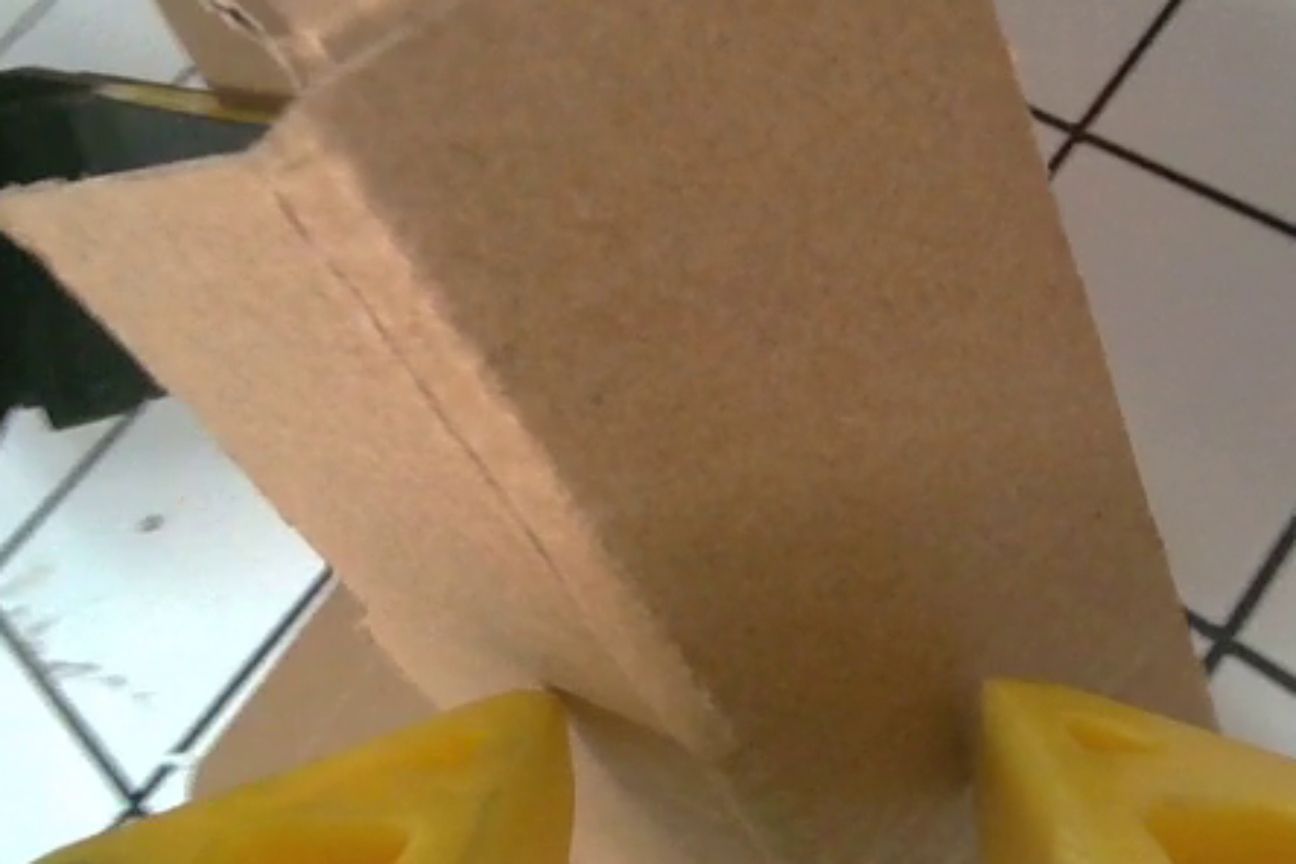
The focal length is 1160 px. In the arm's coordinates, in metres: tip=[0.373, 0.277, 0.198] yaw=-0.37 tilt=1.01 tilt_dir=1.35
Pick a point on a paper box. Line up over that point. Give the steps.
Paper box: pixel (687, 138)
Spot straight below the gripper: (769, 747)
Gap right in the picture ≈ 0.007 m (measured parallel to the ground, though from here the point appears left of the landing spot)
Gap up in the picture ≈ 0.025 m
Picture right, in the arm's axes = (cos(yaw), sin(yaw)) = (cos(-0.37), sin(-0.37)) = (0.932, -0.362)
Picture up, in the arm's axes = (-sin(yaw), cos(yaw)) = (0.362, 0.932)
Move = gap right × picture right + gap up × picture up = 0.007 × (0.932, -0.362) + 0.025 × (0.362, 0.932) = (0.016, 0.021) m
Goal = tip + move = (0.373, 0.277) + (0.016, 0.021) = (0.389, 0.298) m
Distance to move = √(0.016² + 0.021²) = 0.026 m
Lined up already (within 0.02 m)? 0.026 ≥ 0.02, so no
